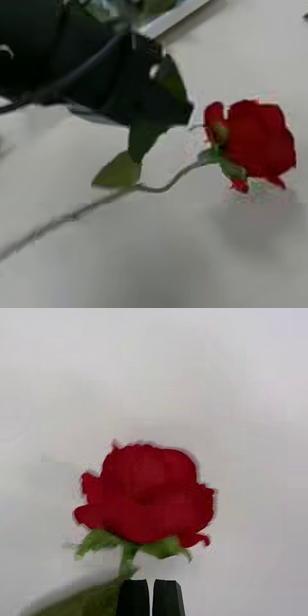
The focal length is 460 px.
Depth order question: does the rose seen at (251, 140) come after the point at (50, 273) going away from the camera? Answer yes or no.
No.
The point at (302, 75) or the point at (70, 150): which one is nearer the camera?
The point at (302, 75).
Kindly provide the distance between the point at (302, 75) and the rose seen at (251, 140).
Around 7.9 in.
How far is the point at (64, 136) from where the picture was taken?
Around 27.3 in.
For the point at (304, 136) and the point at (210, 121), whose distance to the camera is larger?
The point at (304, 136).
